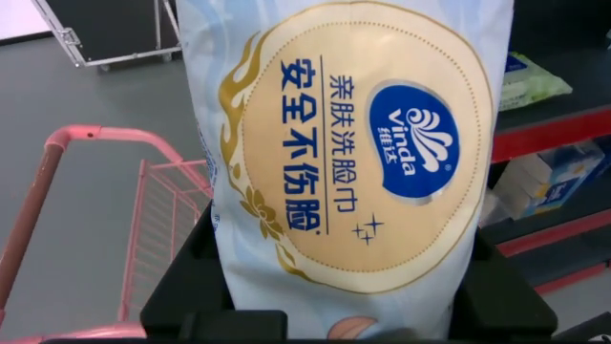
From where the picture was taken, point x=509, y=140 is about 41.7 cm away.
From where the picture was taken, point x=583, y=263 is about 104.3 cm away.
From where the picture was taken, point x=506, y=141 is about 41.7 cm away.
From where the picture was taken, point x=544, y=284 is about 101.4 cm away.
